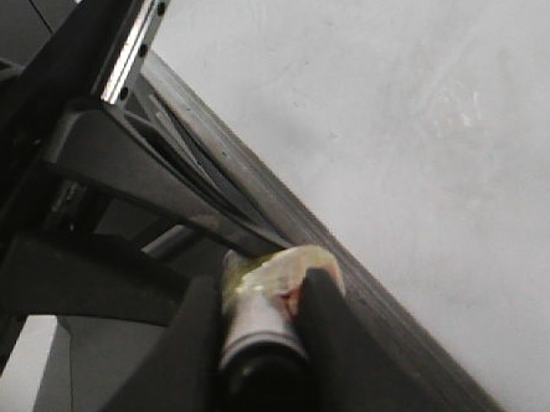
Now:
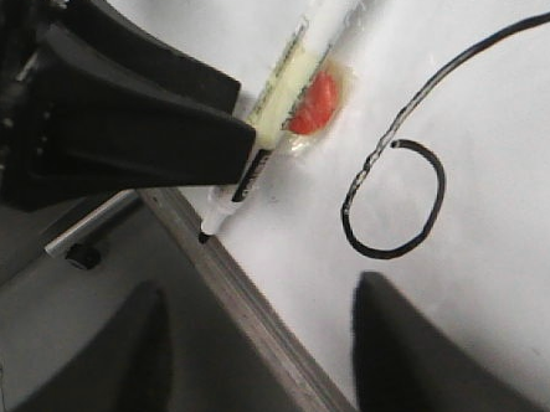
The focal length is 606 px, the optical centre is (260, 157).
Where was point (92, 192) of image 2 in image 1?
moved
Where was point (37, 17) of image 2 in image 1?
moved
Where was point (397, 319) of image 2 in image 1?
on the gripper
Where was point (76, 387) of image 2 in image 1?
on the gripper
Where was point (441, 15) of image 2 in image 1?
out of view
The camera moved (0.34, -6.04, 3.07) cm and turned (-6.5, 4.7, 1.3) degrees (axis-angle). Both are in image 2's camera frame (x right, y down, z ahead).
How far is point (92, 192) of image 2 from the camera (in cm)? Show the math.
In image 1: it moved, so can't triangulate
Depth by eye ~ 19.6 cm
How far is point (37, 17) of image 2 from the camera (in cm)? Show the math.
In image 1: it moved, so can't triangulate
Depth by eye ~ 18.6 cm
